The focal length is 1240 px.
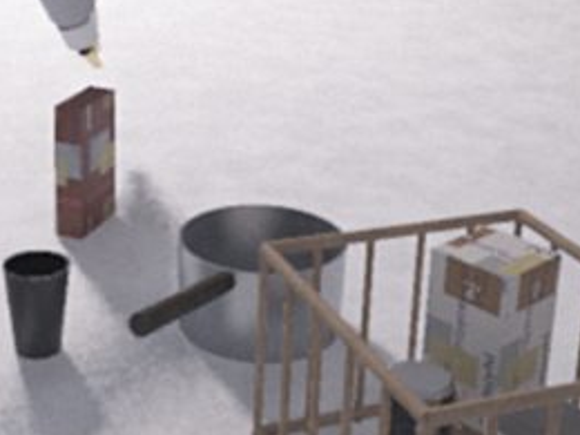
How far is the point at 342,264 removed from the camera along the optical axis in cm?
122.6

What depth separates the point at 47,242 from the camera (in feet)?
4.701

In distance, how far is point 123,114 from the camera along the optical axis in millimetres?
1859

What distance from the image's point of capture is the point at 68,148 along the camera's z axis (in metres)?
1.401

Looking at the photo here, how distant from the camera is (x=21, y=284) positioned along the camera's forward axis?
1.149 m

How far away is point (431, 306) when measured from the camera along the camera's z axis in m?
1.015

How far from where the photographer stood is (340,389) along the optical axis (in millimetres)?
1178

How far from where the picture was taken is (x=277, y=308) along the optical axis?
1188mm

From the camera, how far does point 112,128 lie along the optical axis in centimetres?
146.5
